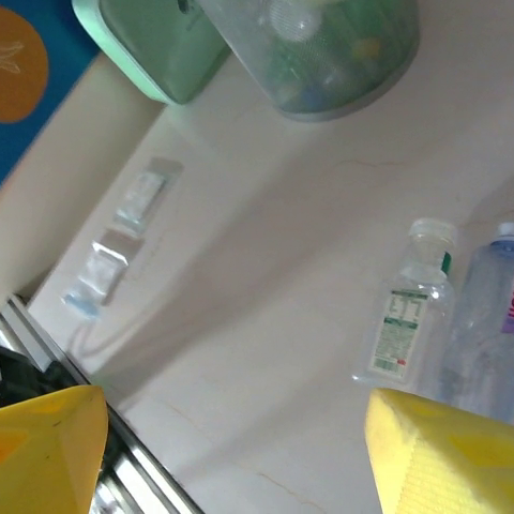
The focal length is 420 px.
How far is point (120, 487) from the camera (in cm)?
47.3
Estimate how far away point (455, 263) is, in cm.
39.0
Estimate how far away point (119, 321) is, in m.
0.59
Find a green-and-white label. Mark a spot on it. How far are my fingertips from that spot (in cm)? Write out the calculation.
Where the fingertips would meet: at (236, 407), depth ≈ 9.4 cm
Green-and-white label: at (405, 311), depth ≈ 33.7 cm
Ahead = object depth - fingertip depth = 33.7 - 9.4 = 24.3 cm
Right of the fingertips ≈ 13.9 cm
Down from the fingertips ≈ 1.0 cm
Total distance = √(ahead² + right² + down²) = √(24.3² + 13.9² + 1.0²) = 28.0 cm
